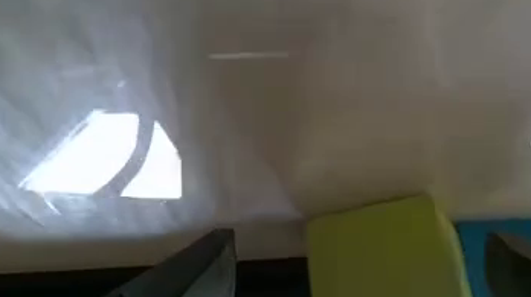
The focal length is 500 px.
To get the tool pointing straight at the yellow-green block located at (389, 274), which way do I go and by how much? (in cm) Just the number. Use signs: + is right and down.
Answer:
[+0.7, +0.7]
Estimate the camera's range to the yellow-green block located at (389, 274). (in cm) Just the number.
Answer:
11.3
